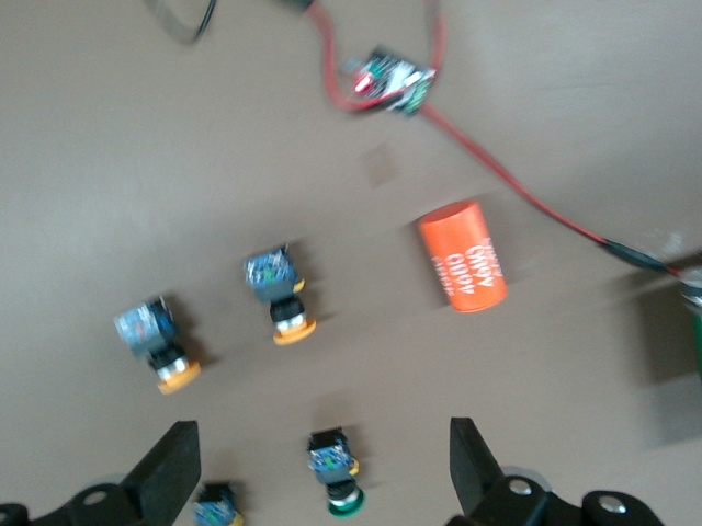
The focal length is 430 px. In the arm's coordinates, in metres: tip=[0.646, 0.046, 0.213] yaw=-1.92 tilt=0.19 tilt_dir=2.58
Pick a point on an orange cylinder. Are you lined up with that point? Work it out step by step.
Orange cylinder: at (454, 230)
Going straight down, the gripper lands at: (352, 270)
Error right in the image ≈ 0.080 m
Error up in the image ≈ 0.043 m
Image right, in the arm's axes = (cos(yaw), sin(yaw)) = (cos(-1.92), sin(-1.92)) = (-0.342, -0.940)
Image up, in the arm's axes = (-sin(yaw), cos(yaw)) = (0.940, -0.342)
Move = error right · image right + error up · image up = 0.080 · (-0.342, -0.940) + 0.043 · (0.940, -0.342) = (0.013, -0.090) m
Target = tip + move = (0.646, 0.046) + (0.013, -0.090) = (0.659, -0.044) m
Distance to move = √(0.013² + (-0.090)²) = 0.091 m
Lined up (within 0.02 m)? 0.091 ≥ 0.02, so no
